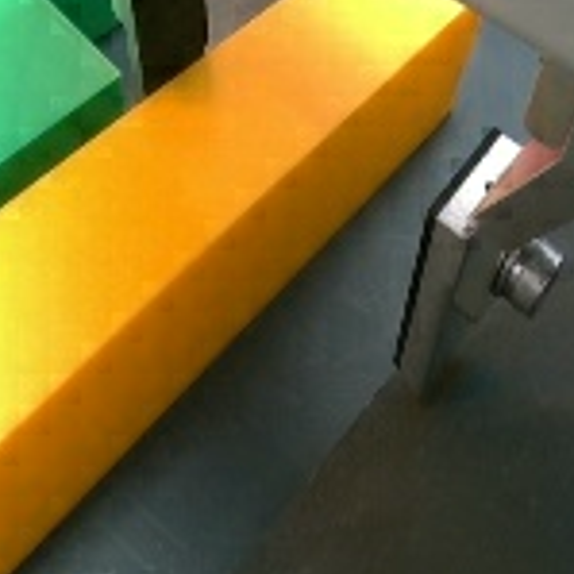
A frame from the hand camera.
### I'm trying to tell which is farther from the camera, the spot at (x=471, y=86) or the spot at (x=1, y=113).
The spot at (x=471, y=86).

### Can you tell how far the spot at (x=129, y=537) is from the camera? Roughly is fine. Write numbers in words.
Thirteen centimetres.

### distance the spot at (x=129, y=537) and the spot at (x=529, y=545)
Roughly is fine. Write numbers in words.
Nine centimetres.

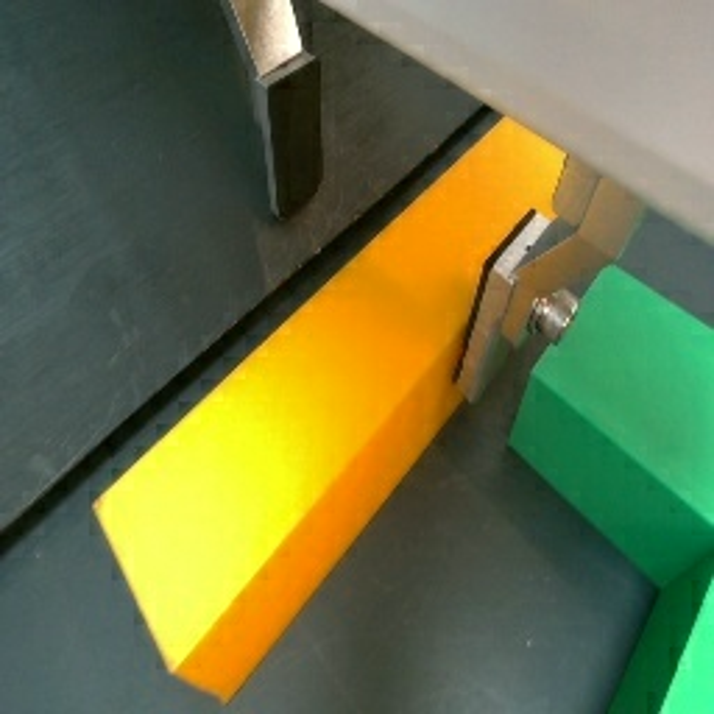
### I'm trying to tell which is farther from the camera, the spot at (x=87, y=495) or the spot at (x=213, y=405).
The spot at (x=87, y=495).

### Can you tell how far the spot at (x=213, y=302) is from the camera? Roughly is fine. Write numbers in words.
Sixteen centimetres.

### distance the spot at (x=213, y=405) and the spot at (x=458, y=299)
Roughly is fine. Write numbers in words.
Seven centimetres.

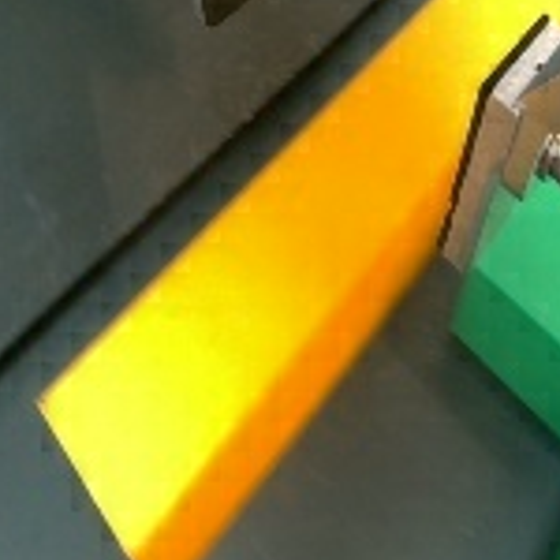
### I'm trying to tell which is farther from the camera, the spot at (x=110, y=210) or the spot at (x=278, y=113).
The spot at (x=278, y=113).

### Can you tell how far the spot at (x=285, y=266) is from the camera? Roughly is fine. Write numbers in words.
Fifteen centimetres.

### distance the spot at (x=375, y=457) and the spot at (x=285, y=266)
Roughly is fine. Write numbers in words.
Five centimetres.

